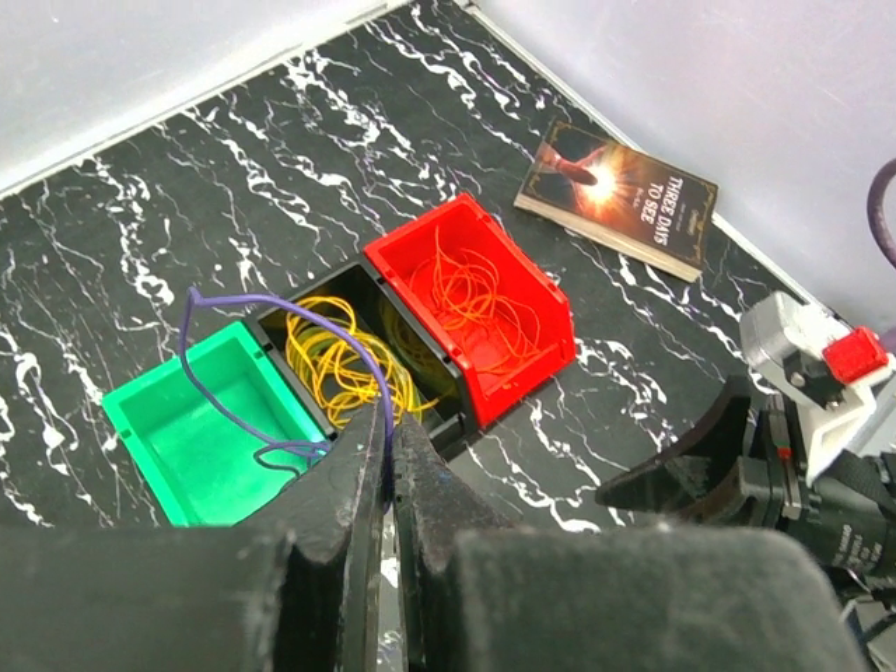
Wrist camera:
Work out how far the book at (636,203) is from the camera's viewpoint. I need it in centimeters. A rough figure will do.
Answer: 67 centimeters
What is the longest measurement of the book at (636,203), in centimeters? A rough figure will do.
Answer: 21 centimeters
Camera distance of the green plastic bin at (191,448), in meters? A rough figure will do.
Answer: 0.51 meters
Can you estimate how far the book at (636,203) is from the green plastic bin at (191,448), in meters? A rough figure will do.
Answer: 0.53 meters
